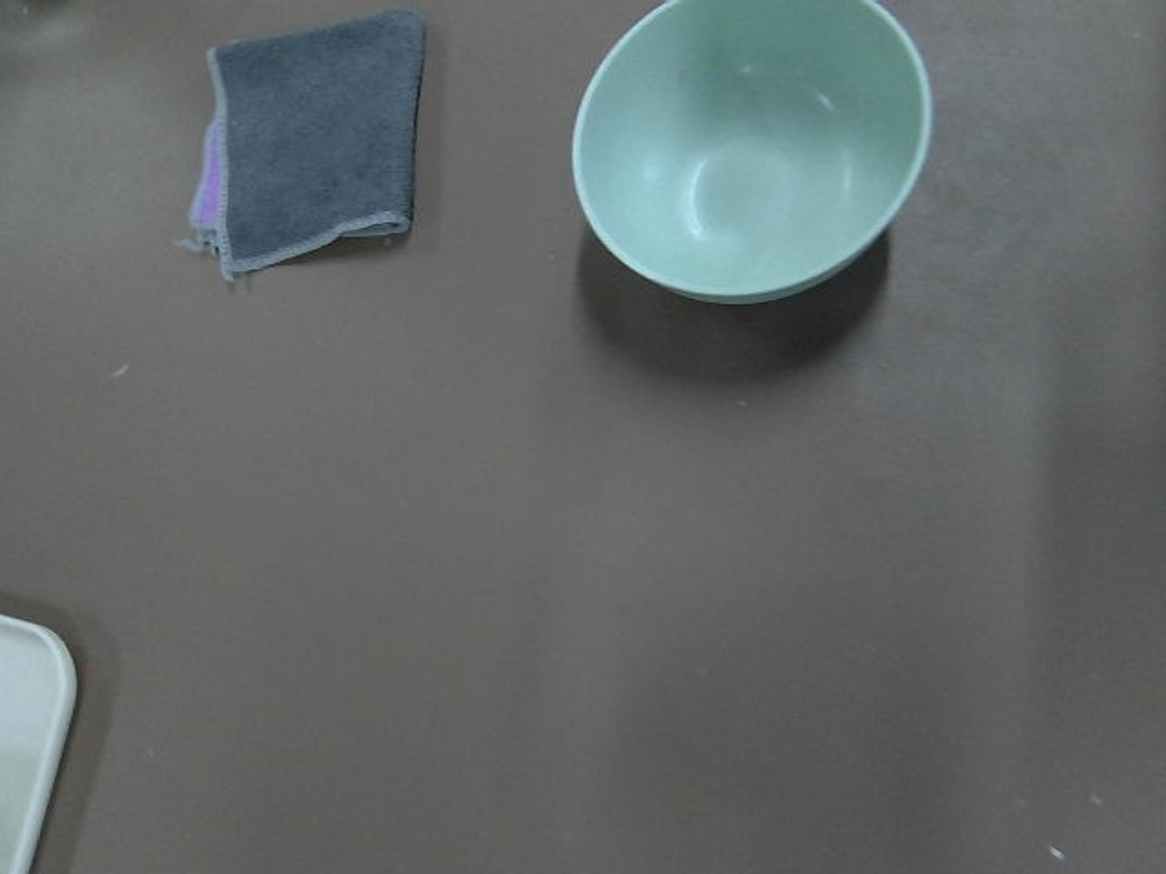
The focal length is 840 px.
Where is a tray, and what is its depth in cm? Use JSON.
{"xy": [30, 729], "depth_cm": 41.9}
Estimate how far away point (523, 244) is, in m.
0.397
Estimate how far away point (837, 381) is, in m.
0.345
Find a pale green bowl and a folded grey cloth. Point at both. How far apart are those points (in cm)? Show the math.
Pale green bowl: pixel (747, 146), depth ≈ 36.8 cm
Folded grey cloth: pixel (310, 135), depth ≈ 43.2 cm
Difference across the image ≈ 21.4 cm
Depth difference = 43.2 - 36.8 = 6.4 cm
Straight-line distance = sqrt(difference across the image^2 + depth difference^2) = sqrt(21.4^2 + 6.4^2) = 22.3 cm
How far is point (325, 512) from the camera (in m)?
0.399
